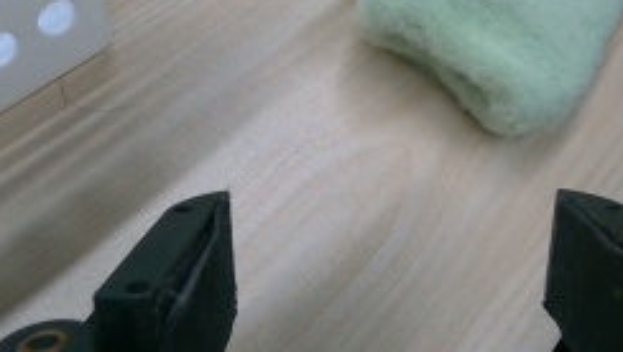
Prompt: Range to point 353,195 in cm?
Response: The camera is 14.6 cm from point 353,195.

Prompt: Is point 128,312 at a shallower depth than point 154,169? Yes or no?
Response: yes

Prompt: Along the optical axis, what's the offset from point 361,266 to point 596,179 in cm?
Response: It's 2.2 cm farther away.

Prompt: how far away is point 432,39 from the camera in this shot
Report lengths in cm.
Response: Point 432,39 sits about 14.3 cm away.

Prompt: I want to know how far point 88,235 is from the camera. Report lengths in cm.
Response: It's 13.2 cm away.

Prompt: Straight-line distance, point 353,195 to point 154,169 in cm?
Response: My estimate is 5.1 cm.

